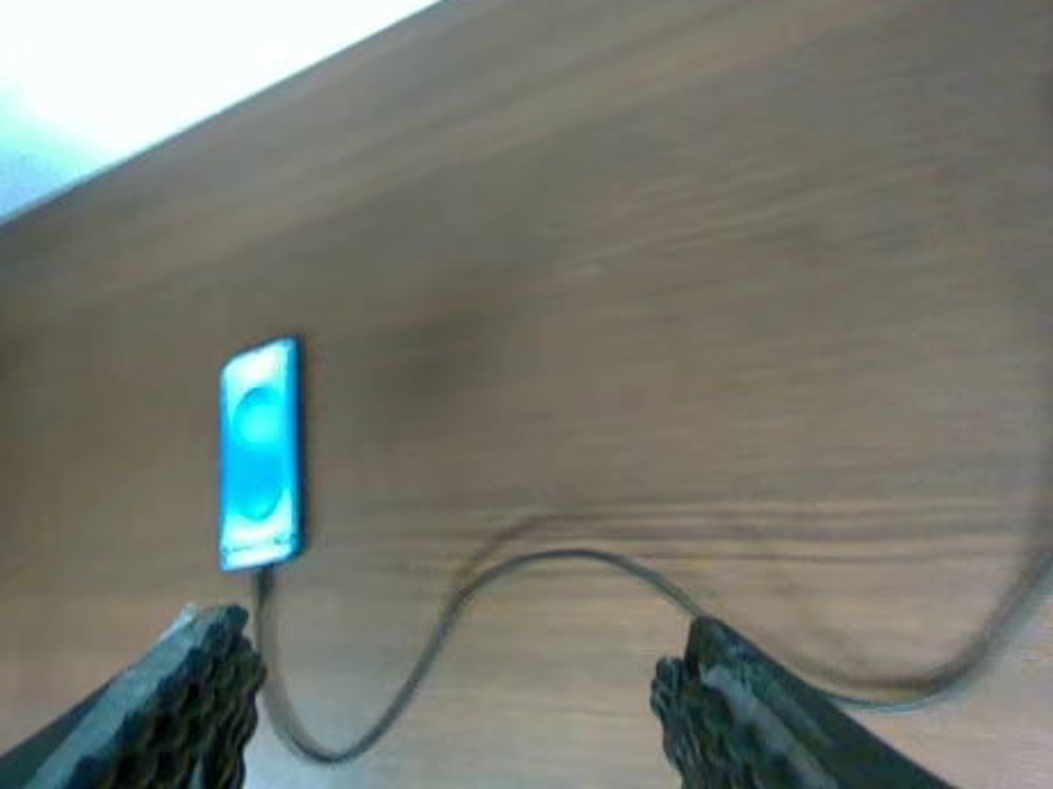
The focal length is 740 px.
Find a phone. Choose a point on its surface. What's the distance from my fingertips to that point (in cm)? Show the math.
Where the fingertips would meet: pixel (465, 648), depth ≈ 9.5 cm
Phone: pixel (258, 375), depth ≈ 55.2 cm
Forward = object depth - fingertip depth = 55.2 - 9.5 = 45.7 cm
Right of the fingertips ≈ -15.6 cm
Down from the fingertips ≈ -3.6 cm
Straight-line distance = √(forward² + right² + down²) = √(45.7² + (-15.6)² + (-3.6)²) = 48.4 cm
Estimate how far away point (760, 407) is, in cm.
37.1
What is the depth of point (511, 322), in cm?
45.9
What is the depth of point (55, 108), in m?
0.673
